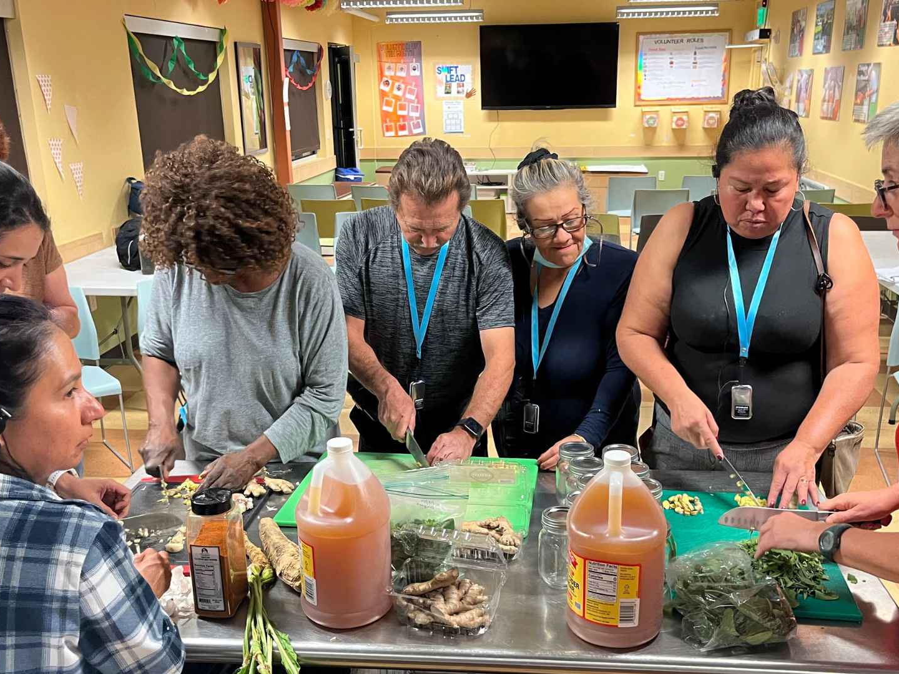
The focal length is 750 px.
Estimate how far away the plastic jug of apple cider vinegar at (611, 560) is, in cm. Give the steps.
Edges: (618, 449), (616, 647)
Real span ≈ 28.3 cm
Span in pixels = √((618 − 616)² + (647 − 449)²) = 198 px
Depth = focal length × real span / span in pixels = 750 × 28.3 / 198 = 107.2 cm
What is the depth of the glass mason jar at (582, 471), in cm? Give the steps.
Edges: (567, 467), (603, 467)
Real span ≈ 6.7 cm
Span in pixels = 603 − 567 = 36 px
Depth = focal length × real span / span in pixels = 750 × 6.7 / 36 = 139.6 cm
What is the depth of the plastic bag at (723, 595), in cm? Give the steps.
Edges: (674, 601), (788, 601)
Real span ≈ 17.5 cm
Span in pixels = 788 − 674 = 114 px
Depth = focal length × real span / span in pixels = 750 × 17.5 / 114 = 115.1 cm
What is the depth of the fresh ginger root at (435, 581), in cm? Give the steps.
Edges: (401, 593), (458, 571)
Real span ≈ 9.8 cm
Span in pixels = √((458 − 401)² + (593 − 571)²) = 61 px
Depth = focal length × real span / span in pixels = 750 × 9.8 / 61 = 120.5 cm
